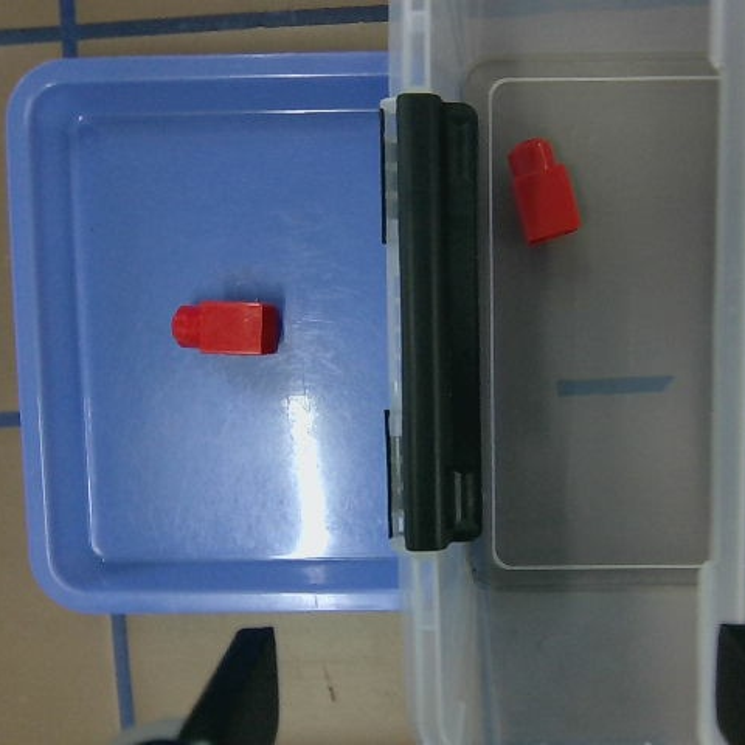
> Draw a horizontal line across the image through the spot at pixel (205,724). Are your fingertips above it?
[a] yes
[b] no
a
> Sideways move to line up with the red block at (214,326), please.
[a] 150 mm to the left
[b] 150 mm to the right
a
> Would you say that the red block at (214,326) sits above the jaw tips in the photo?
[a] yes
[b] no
a
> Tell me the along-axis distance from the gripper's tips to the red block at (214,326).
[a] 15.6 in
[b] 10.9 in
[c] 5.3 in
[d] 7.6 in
b
